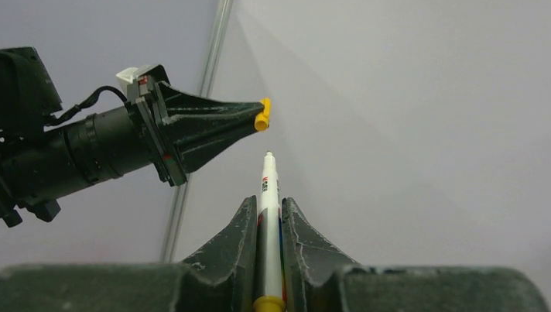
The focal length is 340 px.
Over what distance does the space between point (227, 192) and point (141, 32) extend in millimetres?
468

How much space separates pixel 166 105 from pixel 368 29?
0.679m

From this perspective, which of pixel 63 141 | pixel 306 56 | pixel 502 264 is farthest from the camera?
pixel 306 56

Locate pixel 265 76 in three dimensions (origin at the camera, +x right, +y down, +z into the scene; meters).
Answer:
(-0.027, -0.224, 0.947)

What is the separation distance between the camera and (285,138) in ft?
2.937

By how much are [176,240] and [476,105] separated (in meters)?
0.870

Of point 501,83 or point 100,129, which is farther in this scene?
point 501,83

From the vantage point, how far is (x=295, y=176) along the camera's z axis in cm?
86.9

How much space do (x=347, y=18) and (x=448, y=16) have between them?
0.764 ft

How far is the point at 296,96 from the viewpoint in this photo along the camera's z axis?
896 mm

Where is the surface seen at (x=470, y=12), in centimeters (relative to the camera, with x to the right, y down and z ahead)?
(43.0, -31.4, 73.9)

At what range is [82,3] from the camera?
0.705 m

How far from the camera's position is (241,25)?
101.2cm

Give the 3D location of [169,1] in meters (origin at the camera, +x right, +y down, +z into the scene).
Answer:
(-0.281, -0.406, 0.889)

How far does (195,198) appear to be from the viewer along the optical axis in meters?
0.993

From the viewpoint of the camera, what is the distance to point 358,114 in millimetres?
816

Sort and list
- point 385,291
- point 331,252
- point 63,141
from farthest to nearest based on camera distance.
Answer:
1. point 63,141
2. point 331,252
3. point 385,291

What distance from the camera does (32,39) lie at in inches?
25.00

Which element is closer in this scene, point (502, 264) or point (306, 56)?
point (502, 264)

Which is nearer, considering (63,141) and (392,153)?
(63,141)

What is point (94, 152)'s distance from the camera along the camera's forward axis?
0.884 ft

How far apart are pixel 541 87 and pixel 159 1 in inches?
35.00
